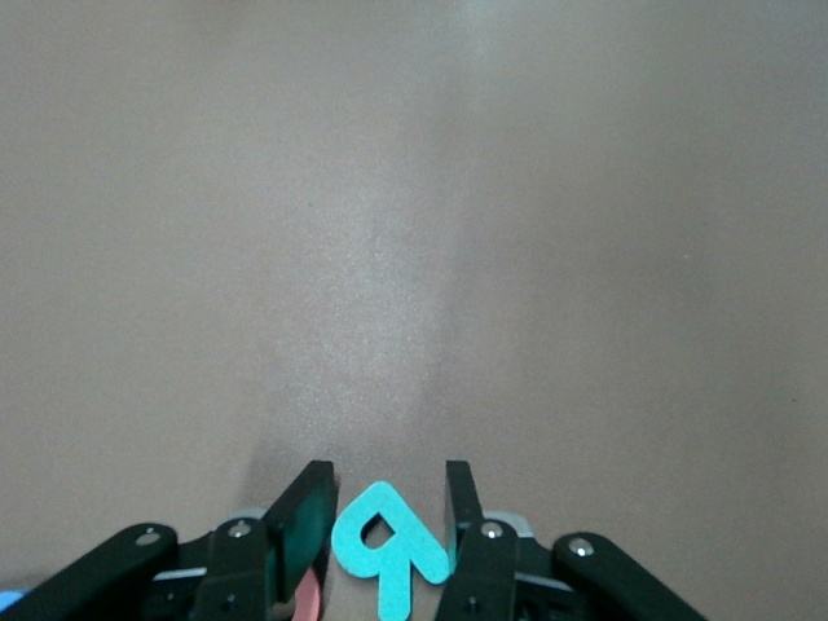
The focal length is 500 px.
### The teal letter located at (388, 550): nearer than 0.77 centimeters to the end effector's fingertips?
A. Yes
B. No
B.

